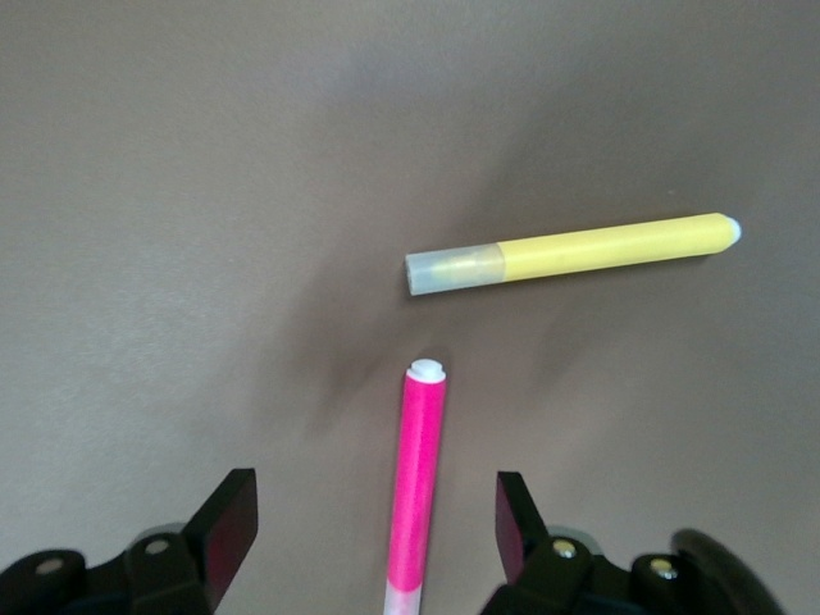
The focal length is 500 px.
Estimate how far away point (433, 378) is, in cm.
18.9
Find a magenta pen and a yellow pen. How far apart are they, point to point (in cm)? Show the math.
Magenta pen: at (418, 492), depth ≈ 20.3 cm
Yellow pen: at (574, 253), depth ≈ 19.0 cm
Gap across the image ≈ 11.4 cm
Depth gap = 20.3 - 19.0 = 1.3 cm
Total distance = √(gap across the image² + depth gap²) = √(11.4² + 1.3²) = 11.5 cm
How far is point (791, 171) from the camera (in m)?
0.204
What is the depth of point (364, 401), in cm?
20.0
